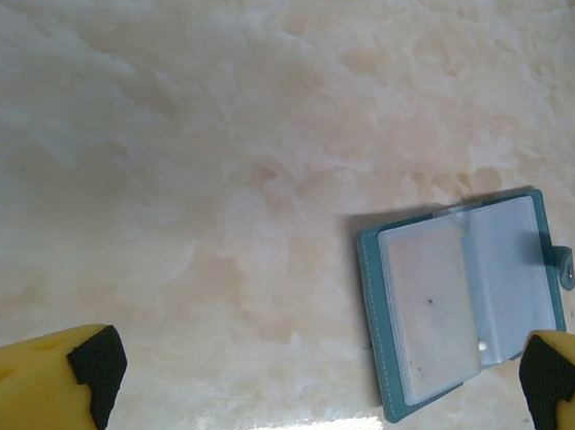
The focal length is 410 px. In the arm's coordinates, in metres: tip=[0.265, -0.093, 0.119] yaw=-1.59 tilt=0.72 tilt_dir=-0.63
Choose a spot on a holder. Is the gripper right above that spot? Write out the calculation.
Holder: at (464, 293)
Going straight down, the gripper lands at: (215, 296)
Error right in the image ≈ 0.143 m
Error up in the image ≈ -0.002 m
Image right, in the arm's axes = (cos(yaw), sin(yaw)) = (cos(-1.59), sin(-1.59)) = (-0.019, -1.000)
Image up, in the arm's axes = (-sin(yaw), cos(yaw)) = (1.000, -0.019)
Move = error right * image right + error up * image up = 0.143 * (-0.019, -1.000) + (-0.002) * (1.000, -0.019) = (-0.005, -0.143) m
New position = tip + move = (0.265, -0.093) + (-0.005, -0.143) = (0.260, -0.236) m
Length of the move = sqrt((-0.005)^2 + (-0.143)^2) = 0.143 m
Lined up (within 0.02 m)? 0.143 >= 0.02, so no
